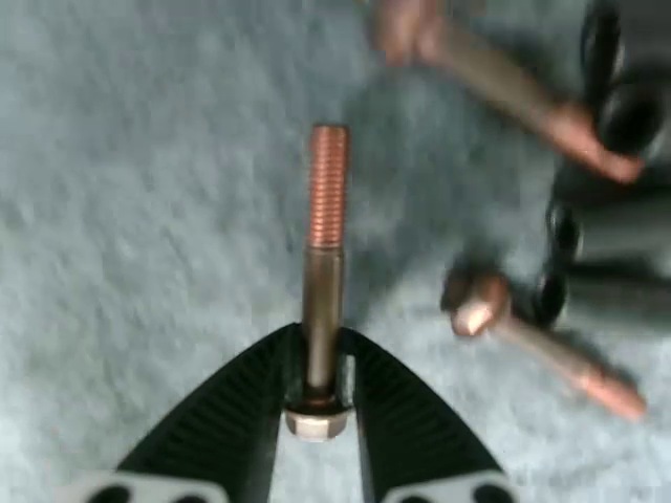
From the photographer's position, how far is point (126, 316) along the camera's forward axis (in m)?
0.127

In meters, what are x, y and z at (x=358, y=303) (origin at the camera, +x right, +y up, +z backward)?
(0.003, -0.014, -0.130)

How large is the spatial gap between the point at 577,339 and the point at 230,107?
0.376 ft

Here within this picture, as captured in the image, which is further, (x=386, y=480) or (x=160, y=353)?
(x=160, y=353)

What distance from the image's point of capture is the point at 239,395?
0.324 feet

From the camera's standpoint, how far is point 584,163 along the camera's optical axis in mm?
121

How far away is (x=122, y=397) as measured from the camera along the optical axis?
13.5 centimetres

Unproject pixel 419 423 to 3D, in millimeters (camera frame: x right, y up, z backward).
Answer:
(14, -33, -92)

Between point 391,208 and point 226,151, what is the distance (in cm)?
4.3

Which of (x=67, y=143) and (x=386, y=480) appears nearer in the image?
(x=386, y=480)

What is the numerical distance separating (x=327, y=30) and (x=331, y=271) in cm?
5.4

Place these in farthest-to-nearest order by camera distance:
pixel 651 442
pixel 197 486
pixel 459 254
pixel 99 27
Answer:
pixel 651 442 → pixel 459 254 → pixel 99 27 → pixel 197 486

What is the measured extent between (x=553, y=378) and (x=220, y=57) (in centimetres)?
12.7

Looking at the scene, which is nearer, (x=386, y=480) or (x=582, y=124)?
(x=386, y=480)

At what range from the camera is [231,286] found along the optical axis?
126mm

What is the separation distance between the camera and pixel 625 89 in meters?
0.100

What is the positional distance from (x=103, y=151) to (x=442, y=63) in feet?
0.265

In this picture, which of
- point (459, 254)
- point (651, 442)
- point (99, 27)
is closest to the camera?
point (99, 27)

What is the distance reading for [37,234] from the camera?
0.117 m

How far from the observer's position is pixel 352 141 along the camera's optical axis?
11.5cm

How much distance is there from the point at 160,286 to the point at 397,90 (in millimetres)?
78

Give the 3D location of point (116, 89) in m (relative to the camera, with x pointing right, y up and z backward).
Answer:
(-0.052, 0.037, -0.107)

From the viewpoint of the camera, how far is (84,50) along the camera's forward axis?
4.09 inches
